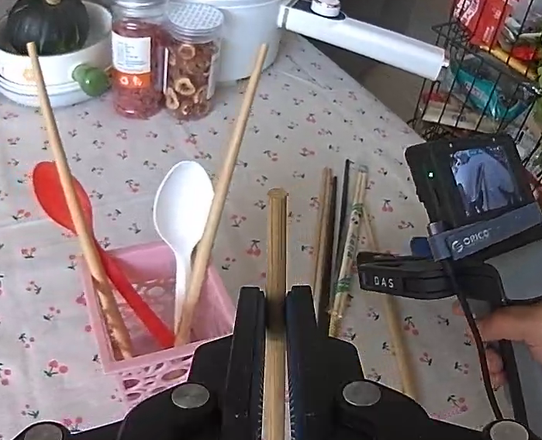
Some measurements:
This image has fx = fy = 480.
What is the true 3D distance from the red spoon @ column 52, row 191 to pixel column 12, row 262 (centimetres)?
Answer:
16 cm.
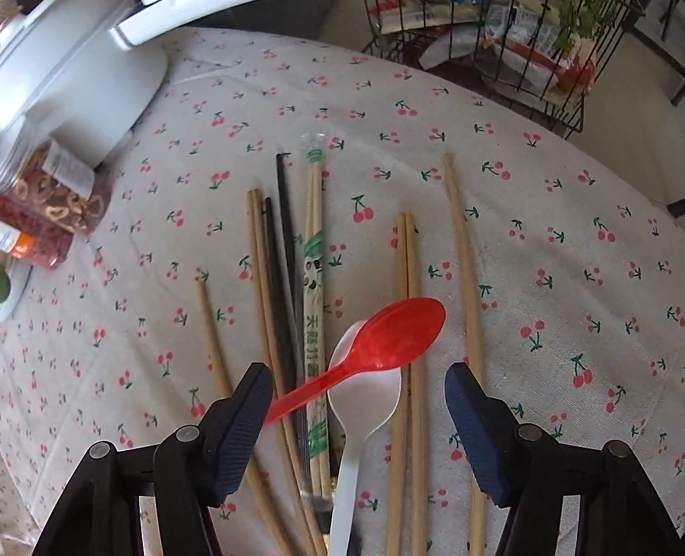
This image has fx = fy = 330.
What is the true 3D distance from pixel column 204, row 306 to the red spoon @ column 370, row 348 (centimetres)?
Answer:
11 cm.
